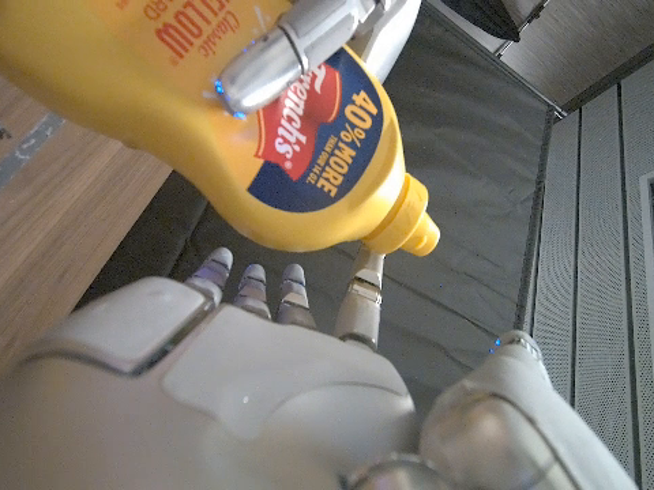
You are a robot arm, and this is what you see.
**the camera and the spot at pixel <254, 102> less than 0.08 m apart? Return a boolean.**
false

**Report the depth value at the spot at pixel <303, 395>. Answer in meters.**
Close to 0.062 m.

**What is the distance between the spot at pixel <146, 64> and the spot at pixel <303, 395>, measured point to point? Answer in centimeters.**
I'd say 10.9 cm.

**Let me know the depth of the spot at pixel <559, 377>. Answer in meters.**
Depth: 1.185 m.

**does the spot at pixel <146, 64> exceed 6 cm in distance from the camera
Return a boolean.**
true

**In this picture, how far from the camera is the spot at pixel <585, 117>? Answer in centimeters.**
Around 158.1 cm.

